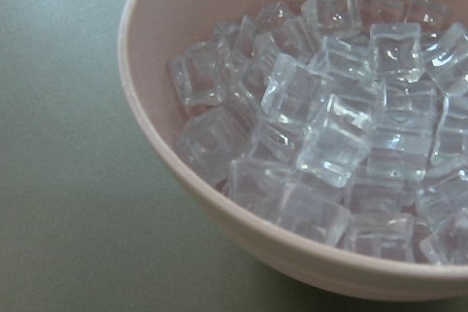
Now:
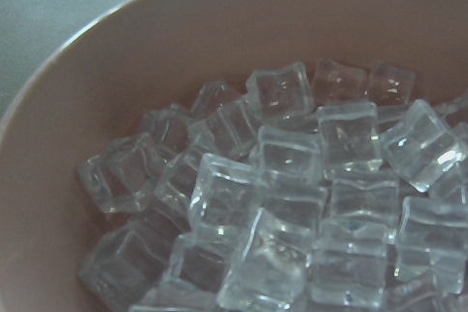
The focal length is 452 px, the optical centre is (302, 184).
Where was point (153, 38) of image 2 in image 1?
out of view
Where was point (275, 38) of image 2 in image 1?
out of view
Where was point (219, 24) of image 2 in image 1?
out of view
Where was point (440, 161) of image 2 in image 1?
out of view
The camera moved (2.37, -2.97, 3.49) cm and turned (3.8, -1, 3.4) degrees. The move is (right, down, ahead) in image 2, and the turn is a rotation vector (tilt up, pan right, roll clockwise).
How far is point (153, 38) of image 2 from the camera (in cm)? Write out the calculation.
In image 1: out of view, so can't triangulate
Depth by eye: about 18.2 cm
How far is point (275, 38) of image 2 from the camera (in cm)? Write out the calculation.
In image 1: out of view, so can't triangulate
Depth by eye: about 20.5 cm
